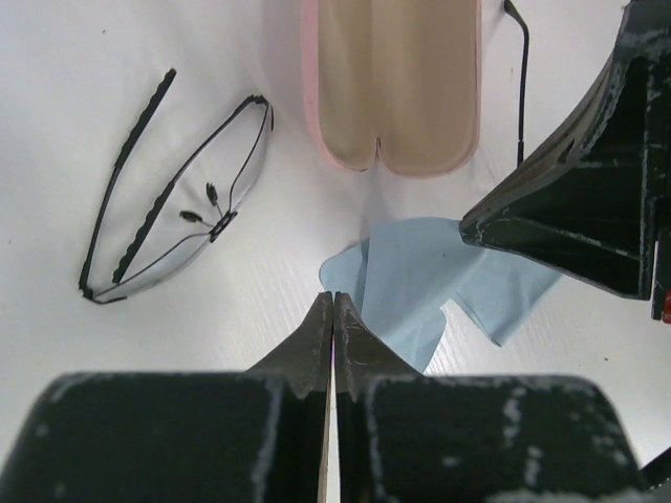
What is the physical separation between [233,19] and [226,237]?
127 millimetres

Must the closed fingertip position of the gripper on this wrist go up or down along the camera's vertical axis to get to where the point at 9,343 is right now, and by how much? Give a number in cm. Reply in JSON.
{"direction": "down", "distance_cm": 2.7}

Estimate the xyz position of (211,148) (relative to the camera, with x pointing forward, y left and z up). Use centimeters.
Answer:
(23.2, 7.3, 6.0)

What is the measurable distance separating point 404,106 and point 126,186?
0.563 feet

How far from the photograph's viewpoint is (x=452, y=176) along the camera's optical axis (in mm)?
271

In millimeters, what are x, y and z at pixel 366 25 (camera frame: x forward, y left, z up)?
(257, -17, 145)

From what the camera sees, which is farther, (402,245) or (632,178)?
(402,245)

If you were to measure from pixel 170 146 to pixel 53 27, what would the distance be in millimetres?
82

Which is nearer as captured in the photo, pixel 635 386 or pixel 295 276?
pixel 295 276

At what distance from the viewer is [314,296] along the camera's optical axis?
246 mm

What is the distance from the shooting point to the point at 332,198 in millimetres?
250

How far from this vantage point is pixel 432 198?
26.7 centimetres

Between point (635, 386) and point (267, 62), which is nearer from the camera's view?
point (267, 62)

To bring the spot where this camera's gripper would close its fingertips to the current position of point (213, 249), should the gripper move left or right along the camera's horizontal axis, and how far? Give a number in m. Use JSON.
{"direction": "left", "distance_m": 0.069}

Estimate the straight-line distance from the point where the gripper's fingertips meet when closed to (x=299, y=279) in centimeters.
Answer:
9.7

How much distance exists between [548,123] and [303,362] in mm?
285

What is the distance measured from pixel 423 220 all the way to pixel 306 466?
0.702ft

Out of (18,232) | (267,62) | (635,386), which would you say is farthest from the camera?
(635,386)

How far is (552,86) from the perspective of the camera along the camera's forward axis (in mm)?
294

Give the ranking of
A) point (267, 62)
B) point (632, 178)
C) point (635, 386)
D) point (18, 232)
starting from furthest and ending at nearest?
point (635, 386) > point (267, 62) > point (18, 232) > point (632, 178)

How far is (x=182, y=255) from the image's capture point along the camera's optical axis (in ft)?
0.74

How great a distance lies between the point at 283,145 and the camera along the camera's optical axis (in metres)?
0.24

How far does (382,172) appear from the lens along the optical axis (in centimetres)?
25.9

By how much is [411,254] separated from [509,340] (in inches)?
3.88

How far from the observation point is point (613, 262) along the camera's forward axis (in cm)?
15.2

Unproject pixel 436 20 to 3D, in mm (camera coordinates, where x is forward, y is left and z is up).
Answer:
(255, -61, 147)

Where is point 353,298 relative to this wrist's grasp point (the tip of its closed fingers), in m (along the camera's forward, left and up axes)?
(0.103, -0.011, -0.009)
